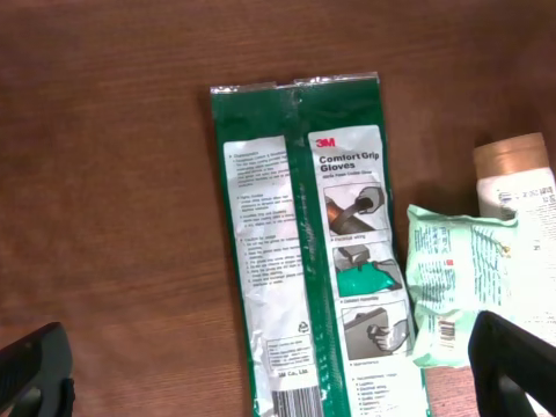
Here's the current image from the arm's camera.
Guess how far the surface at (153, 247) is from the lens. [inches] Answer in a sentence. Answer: The surface at (153, 247) is at a depth of 11.9 inches.
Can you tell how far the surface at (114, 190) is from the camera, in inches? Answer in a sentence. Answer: In this image, the depth of the surface at (114, 190) is roughly 12.0 inches.
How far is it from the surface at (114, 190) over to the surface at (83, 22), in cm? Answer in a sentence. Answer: From the surface at (114, 190) to the surface at (83, 22) it is 15.1 centimeters.
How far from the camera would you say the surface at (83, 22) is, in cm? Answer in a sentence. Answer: The distance from the camera to the surface at (83, 22) is 31.8 centimeters.
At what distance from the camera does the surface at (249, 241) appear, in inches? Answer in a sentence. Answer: The estimated depth of the surface at (249, 241) from the camera is 11.6 inches.
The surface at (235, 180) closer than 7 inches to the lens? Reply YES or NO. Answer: NO.
